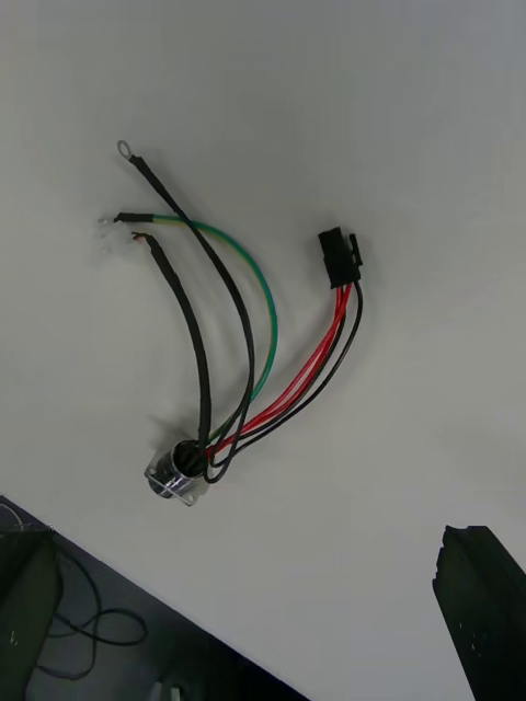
- please estimate depth for the surface at (87,210)
Measure in centimetres.
- The depth is 20.2 cm.
- What depth does the camera see the round metal socket @ (176,480) at (centimetres)?
- Maybe 22.0 cm.
- Work out how far the surface at (261,245) is from the camera's viewpoint. Measure in centimetres.
- 19.3 cm, roughly.
- Find out if the surface at (49,203) is farther than 10 cm from the camera
(yes/no)
- yes
- Find the distance between the round metal socket @ (176,480) and the surface at (487,46). Measure in centimetres.
- Looks like 22.7 cm.
- From the viewpoint of this shot, is the small black plug @ (340,259) under 30 cm away? (yes/no)
- yes
